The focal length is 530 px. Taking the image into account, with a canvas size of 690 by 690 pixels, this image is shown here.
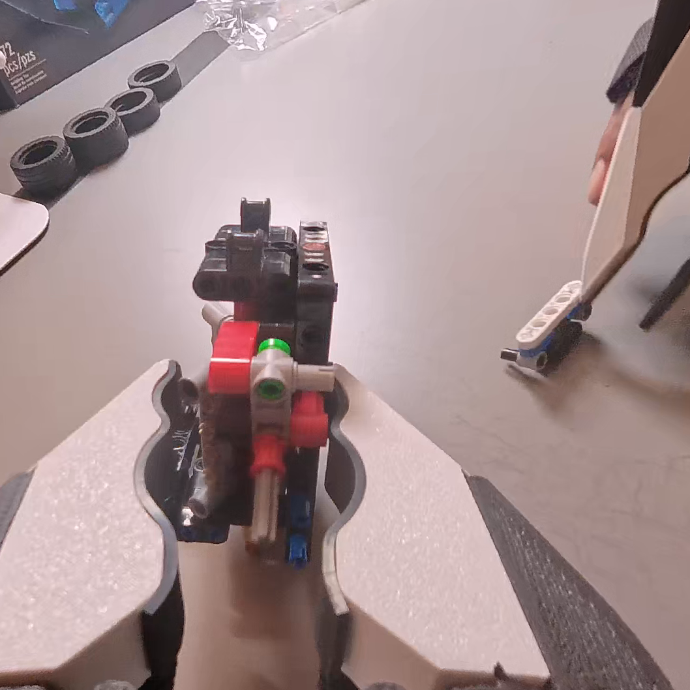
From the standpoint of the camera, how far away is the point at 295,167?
352 mm

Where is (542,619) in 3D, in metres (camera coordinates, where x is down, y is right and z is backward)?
(0.037, 0.025, -0.071)

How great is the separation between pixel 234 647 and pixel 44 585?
0.121 meters

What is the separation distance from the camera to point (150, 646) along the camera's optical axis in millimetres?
63

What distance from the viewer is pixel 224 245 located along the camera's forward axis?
129 millimetres

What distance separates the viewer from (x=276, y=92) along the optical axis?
1.388ft

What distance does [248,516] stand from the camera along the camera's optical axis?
127 mm

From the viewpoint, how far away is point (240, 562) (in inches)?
7.14

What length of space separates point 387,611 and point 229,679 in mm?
122

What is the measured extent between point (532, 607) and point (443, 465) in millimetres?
31

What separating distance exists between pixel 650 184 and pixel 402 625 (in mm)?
184

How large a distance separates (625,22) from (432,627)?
45.2 centimetres

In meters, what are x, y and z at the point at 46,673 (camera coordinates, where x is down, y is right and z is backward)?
(0.039, -0.035, -0.052)

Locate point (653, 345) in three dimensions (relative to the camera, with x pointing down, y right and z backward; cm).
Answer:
(0.4, 11.7, -23.5)

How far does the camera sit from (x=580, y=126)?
13.50 inches

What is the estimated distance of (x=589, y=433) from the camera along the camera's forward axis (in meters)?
0.210

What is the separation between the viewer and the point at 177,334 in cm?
26.3
